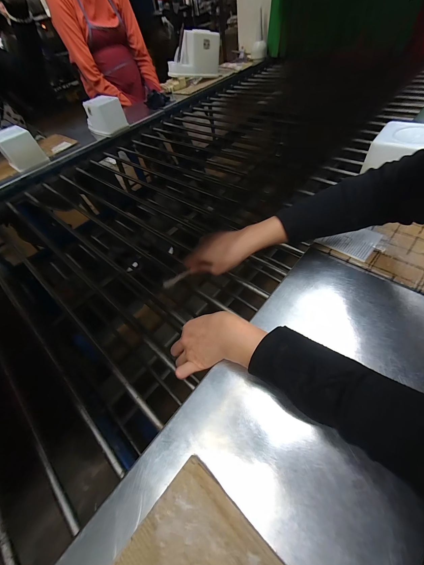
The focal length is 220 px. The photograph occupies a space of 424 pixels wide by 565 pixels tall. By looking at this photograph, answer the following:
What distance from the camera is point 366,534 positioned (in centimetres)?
19.6

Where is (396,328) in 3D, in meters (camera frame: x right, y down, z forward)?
(0.241, 0.060, 0.293)

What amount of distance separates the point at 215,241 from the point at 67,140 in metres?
0.97

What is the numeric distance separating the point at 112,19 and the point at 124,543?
194.8cm

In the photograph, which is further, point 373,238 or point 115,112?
point 115,112

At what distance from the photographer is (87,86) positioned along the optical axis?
1.25 metres

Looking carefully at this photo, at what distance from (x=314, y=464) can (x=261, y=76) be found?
69.98 inches

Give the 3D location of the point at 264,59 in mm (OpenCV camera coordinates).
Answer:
(331, -1407, 1380)

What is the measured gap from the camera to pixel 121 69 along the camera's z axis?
1246 mm

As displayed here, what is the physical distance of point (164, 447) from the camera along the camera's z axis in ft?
0.84

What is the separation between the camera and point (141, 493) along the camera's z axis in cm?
23.2

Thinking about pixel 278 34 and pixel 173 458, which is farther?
pixel 278 34

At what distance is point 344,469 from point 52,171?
1.12m

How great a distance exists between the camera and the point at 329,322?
1.029ft

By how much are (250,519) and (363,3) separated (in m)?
1.85

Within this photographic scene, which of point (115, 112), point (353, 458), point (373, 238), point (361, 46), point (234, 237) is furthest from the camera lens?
point (361, 46)

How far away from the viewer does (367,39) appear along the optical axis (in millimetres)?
1123

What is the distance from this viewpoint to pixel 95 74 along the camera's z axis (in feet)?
3.76

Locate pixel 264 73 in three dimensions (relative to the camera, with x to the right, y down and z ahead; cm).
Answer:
(31.7, -125.1, 131.6)

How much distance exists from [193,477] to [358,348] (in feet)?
0.79

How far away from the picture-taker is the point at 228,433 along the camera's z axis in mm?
256

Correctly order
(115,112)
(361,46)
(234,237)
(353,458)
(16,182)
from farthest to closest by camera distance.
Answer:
(361,46)
(115,112)
(16,182)
(234,237)
(353,458)

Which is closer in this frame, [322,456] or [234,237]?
[322,456]
